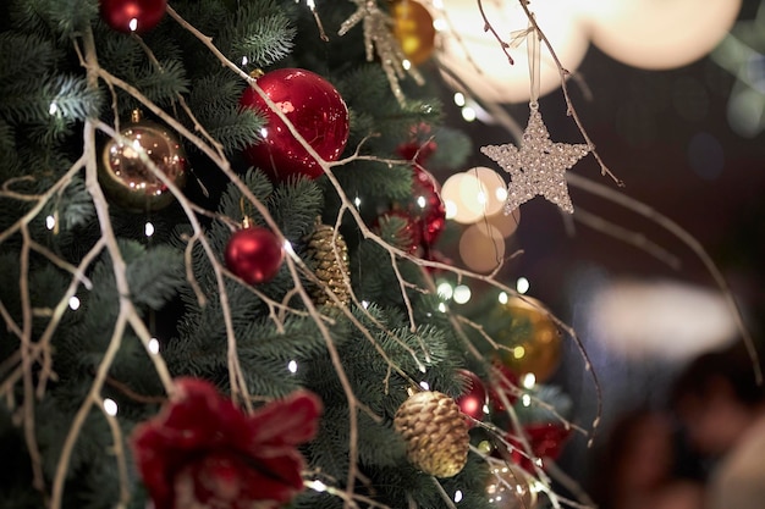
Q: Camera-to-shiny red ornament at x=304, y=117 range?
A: 92 cm
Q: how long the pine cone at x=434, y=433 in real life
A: 7 cm
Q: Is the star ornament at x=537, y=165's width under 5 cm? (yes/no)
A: no
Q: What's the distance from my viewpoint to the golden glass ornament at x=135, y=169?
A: 86 cm
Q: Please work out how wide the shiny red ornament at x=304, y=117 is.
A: 8 cm
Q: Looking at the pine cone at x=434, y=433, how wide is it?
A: 4 cm
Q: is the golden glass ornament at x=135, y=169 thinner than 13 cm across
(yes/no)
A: yes
